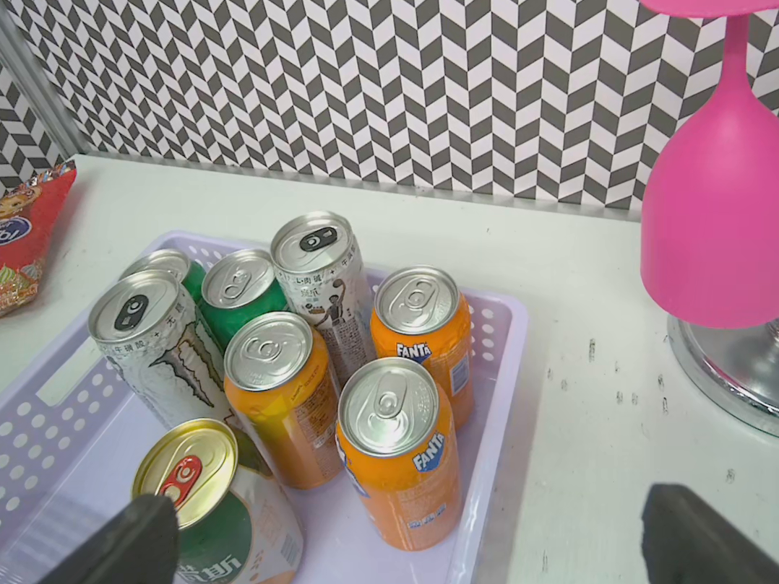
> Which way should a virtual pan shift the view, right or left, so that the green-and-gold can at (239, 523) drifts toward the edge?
right
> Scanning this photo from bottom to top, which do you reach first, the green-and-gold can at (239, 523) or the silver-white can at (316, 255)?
the green-and-gold can
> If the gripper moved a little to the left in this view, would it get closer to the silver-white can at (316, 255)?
yes
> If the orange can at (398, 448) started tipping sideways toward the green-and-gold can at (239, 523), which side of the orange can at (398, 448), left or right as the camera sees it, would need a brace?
left
